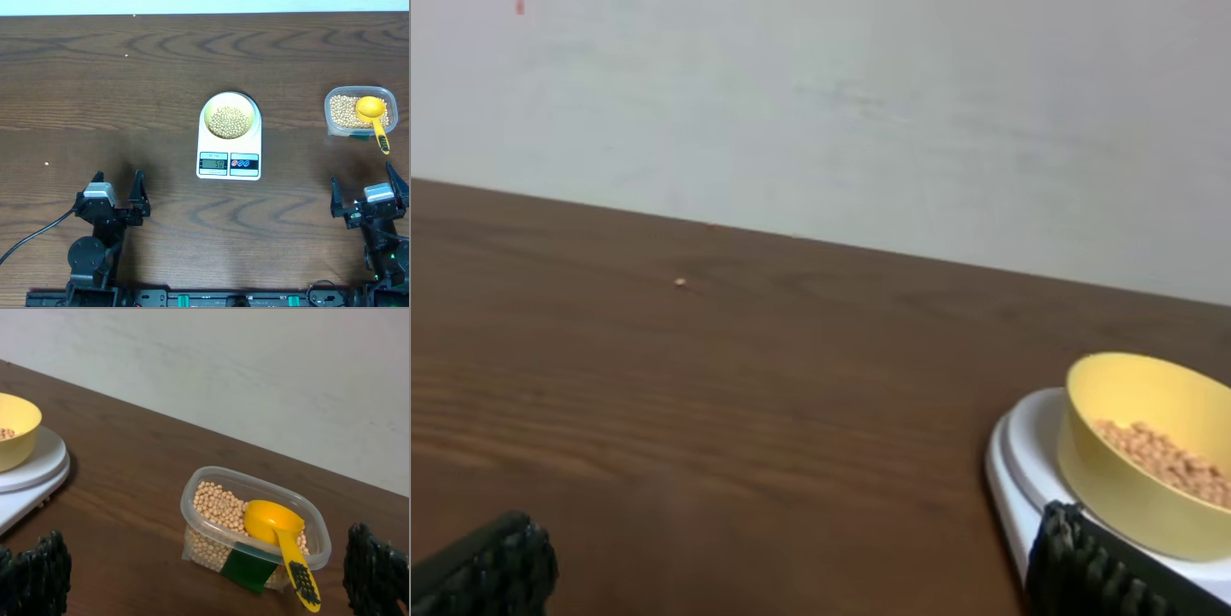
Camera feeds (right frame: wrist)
**Question:** How long is a straight line from the fingertips to the pale yellow bowl at (1188, 452), in cm? Roughly is fine. Use a full sentence.
**Answer:** The pale yellow bowl at (1188, 452) is located 33 centimetres from the end effector's fingertips.

**Question:** what's the forward distance to the white scale at (1025, 490) from the fingertips along the approach axis
(in cm) Roughly is fine. Use a full sentence.
**Answer:** In the pointing direction, the distance still to close between the jaws and the white scale at (1025, 490) is 18 centimetres.

**Question:** sideways move needed to align with the white scale at (1025, 490), in cm? Roughly is fine. Use a full sentence.
**Answer:** The left/right gap between the gripper fingers and the white scale at (1025, 490) measures 12 centimetres to the right.

